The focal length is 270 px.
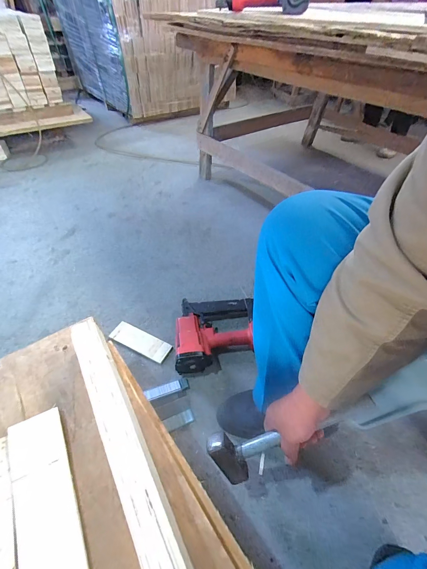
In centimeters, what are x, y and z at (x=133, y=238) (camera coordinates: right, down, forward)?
(-32.6, -18.7, 109.8)

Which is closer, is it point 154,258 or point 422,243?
point 422,243

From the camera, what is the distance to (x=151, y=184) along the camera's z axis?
144.0 centimetres

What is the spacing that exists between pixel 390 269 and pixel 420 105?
2.079 ft

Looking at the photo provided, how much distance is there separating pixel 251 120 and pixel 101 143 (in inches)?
38.19

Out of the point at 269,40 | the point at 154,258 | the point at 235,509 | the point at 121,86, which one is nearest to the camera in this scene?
the point at 235,509

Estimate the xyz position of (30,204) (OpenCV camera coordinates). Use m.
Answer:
(-0.857, -0.376, 1.261)

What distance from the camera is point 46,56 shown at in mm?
1379

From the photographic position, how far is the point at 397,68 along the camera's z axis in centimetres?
54.9

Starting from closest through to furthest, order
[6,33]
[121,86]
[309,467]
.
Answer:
1. [309,467]
2. [6,33]
3. [121,86]

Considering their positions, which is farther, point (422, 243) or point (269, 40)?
point (269, 40)

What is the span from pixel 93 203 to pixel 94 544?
3.912 feet

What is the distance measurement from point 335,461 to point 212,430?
274 mm

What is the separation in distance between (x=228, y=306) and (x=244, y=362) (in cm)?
18.0

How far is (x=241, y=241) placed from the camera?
1125 millimetres

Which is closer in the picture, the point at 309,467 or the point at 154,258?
the point at 309,467

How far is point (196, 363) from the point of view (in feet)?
2.21

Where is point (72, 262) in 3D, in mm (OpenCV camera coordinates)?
(-529, -83, 1008)

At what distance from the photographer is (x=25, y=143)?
5.154 ft

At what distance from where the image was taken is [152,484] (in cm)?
34.7

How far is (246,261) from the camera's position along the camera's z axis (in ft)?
3.44

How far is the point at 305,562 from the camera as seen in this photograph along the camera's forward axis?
0.47 metres

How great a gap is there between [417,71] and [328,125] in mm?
1466
